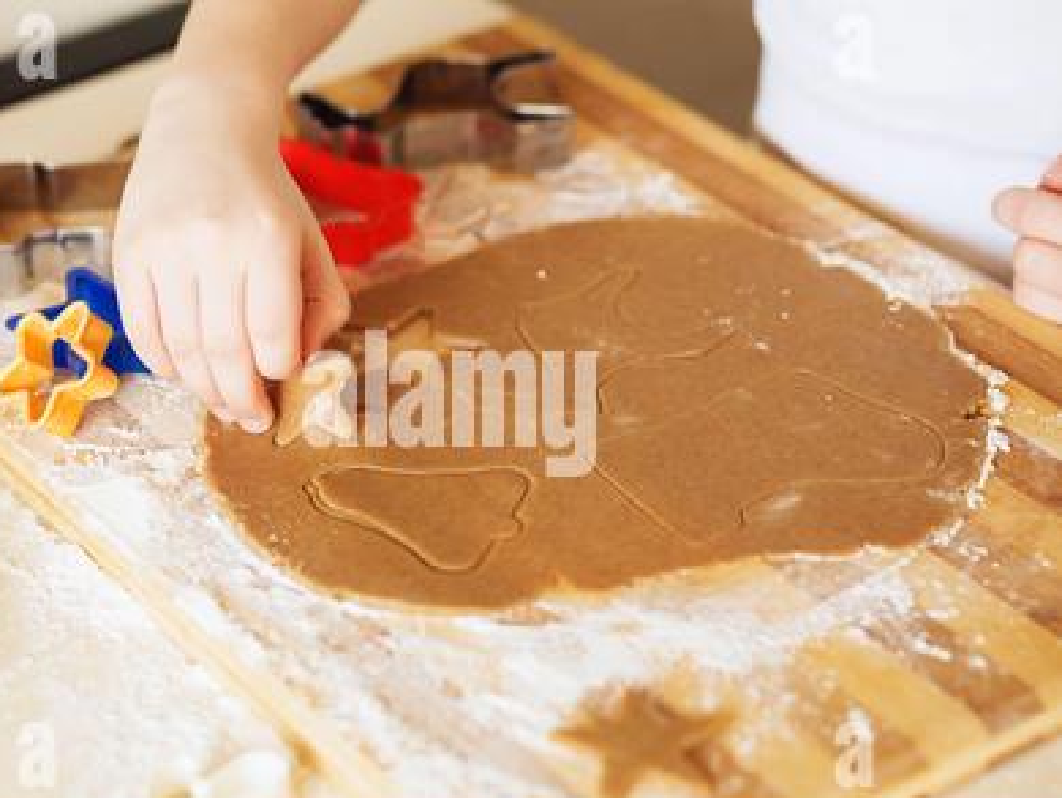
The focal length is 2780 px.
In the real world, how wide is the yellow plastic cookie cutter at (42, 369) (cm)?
4.9 centimeters

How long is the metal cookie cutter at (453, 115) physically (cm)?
11.6 centimeters

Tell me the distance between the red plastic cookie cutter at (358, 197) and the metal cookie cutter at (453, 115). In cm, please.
6.9 centimeters

